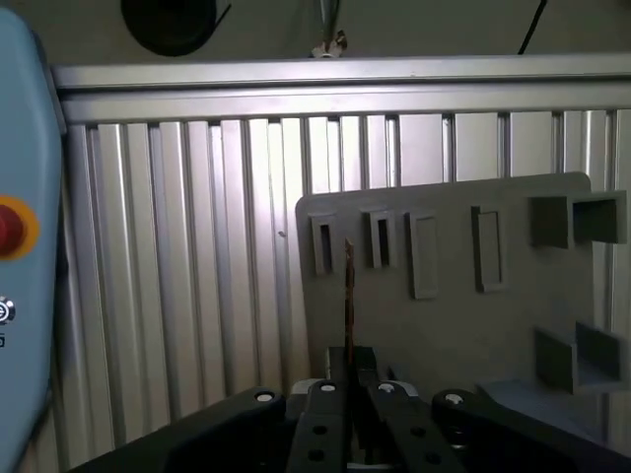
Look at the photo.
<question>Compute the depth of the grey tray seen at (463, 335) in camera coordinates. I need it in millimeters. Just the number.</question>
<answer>272</answer>
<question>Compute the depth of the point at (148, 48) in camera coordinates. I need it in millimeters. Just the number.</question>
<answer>1022</answer>
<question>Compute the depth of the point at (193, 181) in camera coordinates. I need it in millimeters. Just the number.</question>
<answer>260</answer>
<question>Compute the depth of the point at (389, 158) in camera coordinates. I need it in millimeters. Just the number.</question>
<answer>267</answer>
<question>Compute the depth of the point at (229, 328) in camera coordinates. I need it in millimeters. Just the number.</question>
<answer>269</answer>
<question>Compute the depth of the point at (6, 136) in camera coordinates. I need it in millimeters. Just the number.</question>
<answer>219</answer>
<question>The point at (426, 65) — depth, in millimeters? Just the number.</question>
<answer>261</answer>
